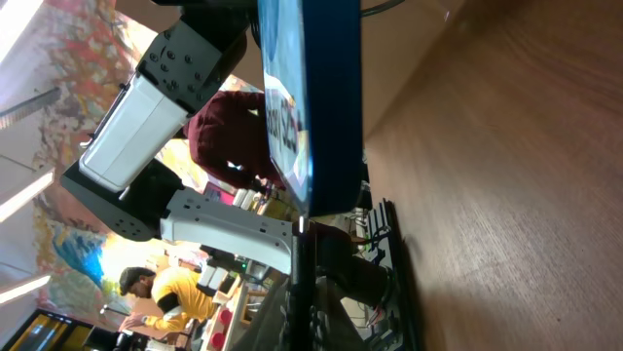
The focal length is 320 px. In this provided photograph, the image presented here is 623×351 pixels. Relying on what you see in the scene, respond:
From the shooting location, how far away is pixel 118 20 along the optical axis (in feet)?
7.290

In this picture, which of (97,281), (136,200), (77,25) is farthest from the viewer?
(97,281)

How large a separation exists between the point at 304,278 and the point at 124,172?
0.345m

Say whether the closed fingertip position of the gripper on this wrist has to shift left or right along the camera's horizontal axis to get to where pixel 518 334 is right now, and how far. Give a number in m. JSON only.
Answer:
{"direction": "right", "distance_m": 0.202}

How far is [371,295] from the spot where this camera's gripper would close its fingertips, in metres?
0.411

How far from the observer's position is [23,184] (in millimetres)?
2555

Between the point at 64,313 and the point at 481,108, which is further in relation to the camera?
the point at 64,313

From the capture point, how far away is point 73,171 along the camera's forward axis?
0.360m

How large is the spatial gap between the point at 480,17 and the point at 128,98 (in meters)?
0.677

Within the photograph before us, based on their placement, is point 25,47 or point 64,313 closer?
point 25,47

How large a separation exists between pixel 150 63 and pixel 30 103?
300.3 cm

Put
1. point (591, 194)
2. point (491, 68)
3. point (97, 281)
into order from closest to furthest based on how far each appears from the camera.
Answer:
point (591, 194), point (491, 68), point (97, 281)

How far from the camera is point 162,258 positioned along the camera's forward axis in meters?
3.226

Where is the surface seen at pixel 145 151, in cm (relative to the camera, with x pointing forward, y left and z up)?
(33.2, 17.2, 2.5)

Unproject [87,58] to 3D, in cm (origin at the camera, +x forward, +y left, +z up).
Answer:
(236.4, 167.5, 87.6)

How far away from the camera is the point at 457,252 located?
42.2 cm

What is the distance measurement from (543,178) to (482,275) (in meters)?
0.129

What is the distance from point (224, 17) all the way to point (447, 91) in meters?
0.525

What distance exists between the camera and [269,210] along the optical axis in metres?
2.209

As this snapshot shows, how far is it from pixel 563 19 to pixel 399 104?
0.426m

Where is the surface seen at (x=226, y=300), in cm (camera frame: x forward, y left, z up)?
(172.4, 45.1, -68.8)

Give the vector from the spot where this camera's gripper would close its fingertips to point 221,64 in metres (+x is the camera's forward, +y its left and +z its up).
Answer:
(0.154, 0.069, 0.122)

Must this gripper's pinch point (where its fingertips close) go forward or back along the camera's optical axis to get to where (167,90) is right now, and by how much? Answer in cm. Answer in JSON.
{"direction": "forward", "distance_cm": 17.2}

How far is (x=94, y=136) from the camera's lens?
34.5 centimetres

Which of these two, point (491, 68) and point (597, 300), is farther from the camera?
point (491, 68)

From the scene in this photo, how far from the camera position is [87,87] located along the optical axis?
2.472 m

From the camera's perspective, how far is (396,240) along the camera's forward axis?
55.2 centimetres
